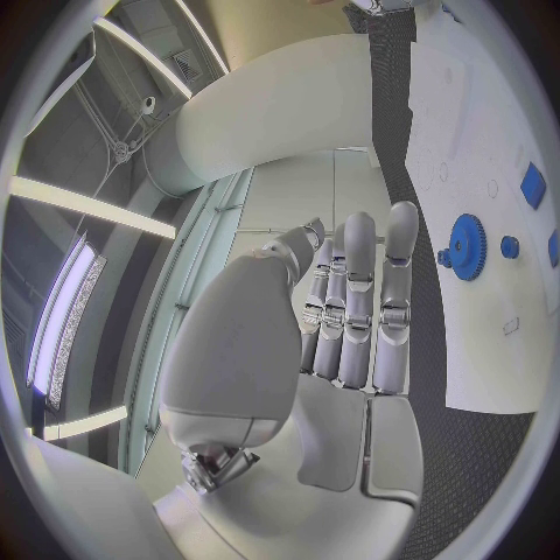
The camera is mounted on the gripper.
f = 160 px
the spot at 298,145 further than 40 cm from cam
yep
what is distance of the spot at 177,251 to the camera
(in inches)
Its depth is about 55.4 in.
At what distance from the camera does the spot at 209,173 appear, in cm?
The camera is 123.0 cm from the spot at 209,173.
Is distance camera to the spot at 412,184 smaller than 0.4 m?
yep
